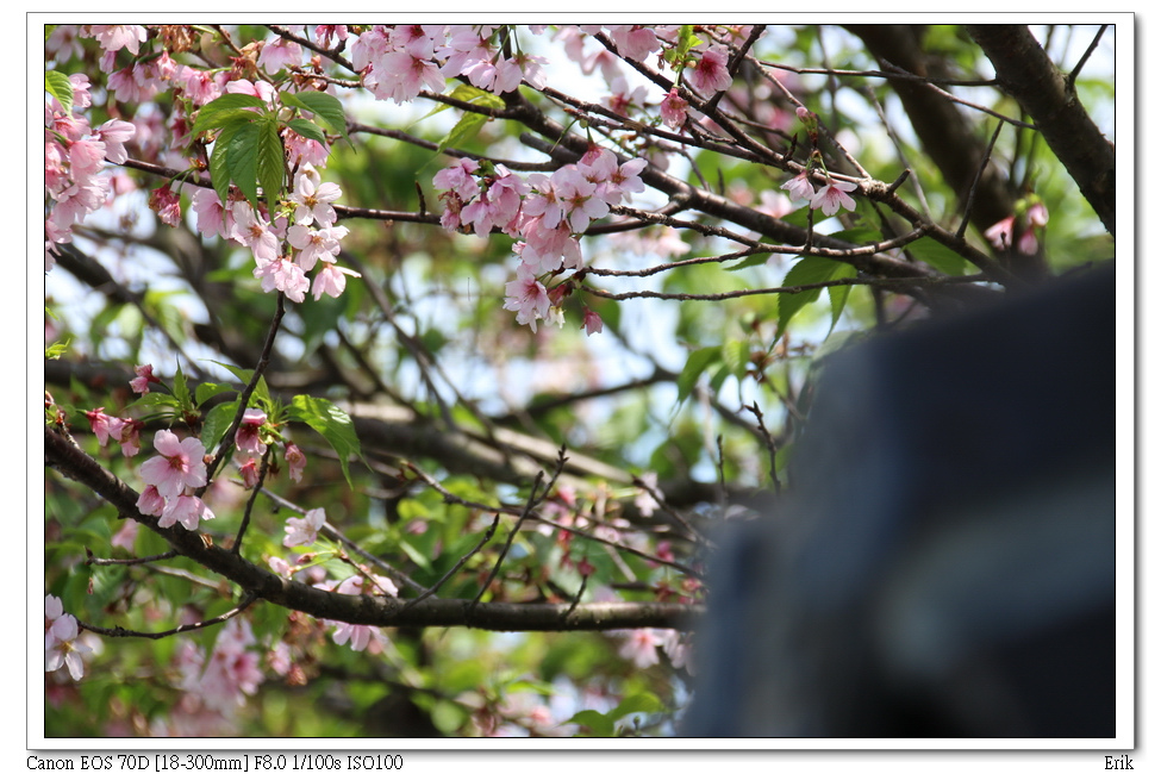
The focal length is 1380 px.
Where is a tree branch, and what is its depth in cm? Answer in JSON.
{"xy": [359, 604], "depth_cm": 96.9}
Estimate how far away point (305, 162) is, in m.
0.880
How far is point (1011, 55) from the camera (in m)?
0.902
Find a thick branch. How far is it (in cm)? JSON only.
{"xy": [1054, 113], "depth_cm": 92.9}
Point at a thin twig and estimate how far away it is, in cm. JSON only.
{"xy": [456, 566], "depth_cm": 96.5}
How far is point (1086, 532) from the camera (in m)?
0.639
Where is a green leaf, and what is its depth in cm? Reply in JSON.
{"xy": [270, 162], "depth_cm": 83.1}
